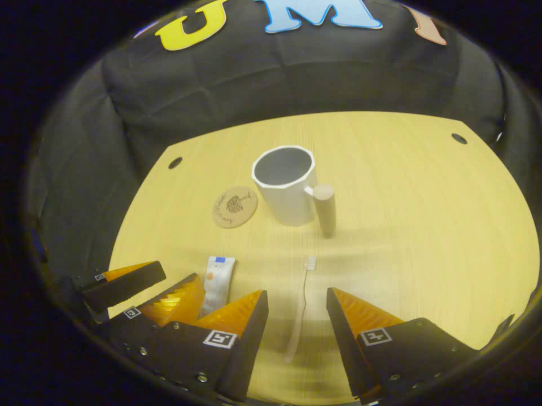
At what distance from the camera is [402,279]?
0.170 m

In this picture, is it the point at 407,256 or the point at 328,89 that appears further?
the point at 328,89

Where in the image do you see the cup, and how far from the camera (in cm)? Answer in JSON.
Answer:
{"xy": [286, 189], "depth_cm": 19.6}

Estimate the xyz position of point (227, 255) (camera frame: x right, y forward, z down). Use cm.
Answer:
(-6.7, 26.5, 8.8)

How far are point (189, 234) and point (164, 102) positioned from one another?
687mm

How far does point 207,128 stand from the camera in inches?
26.23

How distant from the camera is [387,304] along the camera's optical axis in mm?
158

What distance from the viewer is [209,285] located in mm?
235

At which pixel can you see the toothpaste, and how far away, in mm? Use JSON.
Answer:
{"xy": [217, 282], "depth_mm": 235}

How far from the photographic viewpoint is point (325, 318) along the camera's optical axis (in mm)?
173

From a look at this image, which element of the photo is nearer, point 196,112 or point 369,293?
point 369,293

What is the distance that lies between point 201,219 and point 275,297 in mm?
204

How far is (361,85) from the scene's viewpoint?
0.413 meters

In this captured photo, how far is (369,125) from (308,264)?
1.326 ft

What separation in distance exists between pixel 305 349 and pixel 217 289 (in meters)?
0.151

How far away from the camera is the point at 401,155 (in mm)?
295

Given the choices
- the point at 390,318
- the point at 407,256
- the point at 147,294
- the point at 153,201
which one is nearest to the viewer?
the point at 390,318

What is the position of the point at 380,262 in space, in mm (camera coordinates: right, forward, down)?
(138, 195, 83)

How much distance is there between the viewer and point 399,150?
30.5 cm

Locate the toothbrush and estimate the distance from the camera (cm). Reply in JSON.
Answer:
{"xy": [300, 307], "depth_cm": 19.0}

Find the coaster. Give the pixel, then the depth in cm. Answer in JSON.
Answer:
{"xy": [235, 207], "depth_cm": 31.9}
